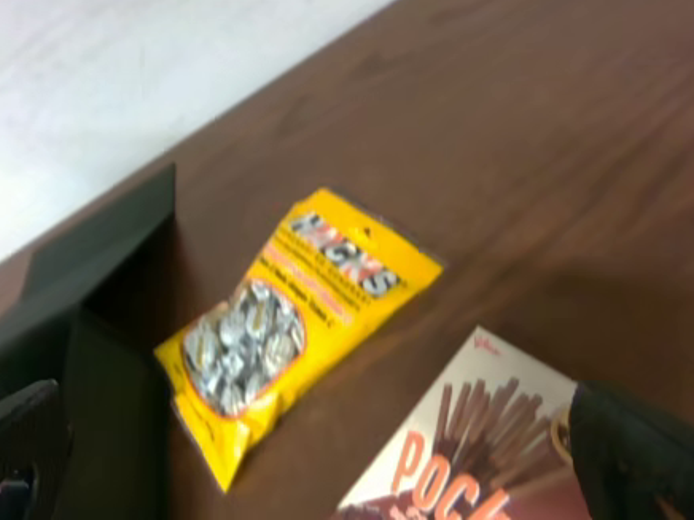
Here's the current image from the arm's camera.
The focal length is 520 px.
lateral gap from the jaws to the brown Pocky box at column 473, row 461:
6.4 cm right
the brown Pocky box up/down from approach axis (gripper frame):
9.7 cm down
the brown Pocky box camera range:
20.3 cm
